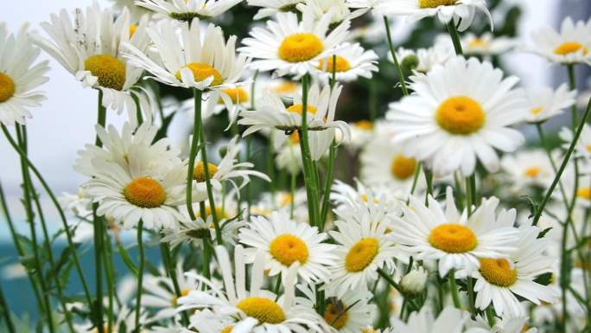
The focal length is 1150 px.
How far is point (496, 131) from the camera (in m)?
0.496
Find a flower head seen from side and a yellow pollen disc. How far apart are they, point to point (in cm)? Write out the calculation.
Flower head seen from side: at (459, 116), depth ~ 49.5 cm
Yellow pollen disc: at (262, 310), depth ~ 52.2 cm
Difference across the image ~ 12.2 cm
Depth difference = 52.2 - 49.5 = 2.7 cm
Straight-line distance = sqrt(difference across the image**2 + depth difference**2) = sqrt(12.2**2 + 2.7**2) = 12.5 cm
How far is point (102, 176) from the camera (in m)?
0.579
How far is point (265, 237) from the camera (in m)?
0.582
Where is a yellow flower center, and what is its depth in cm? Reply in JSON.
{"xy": [453, 238], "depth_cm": 52.5}
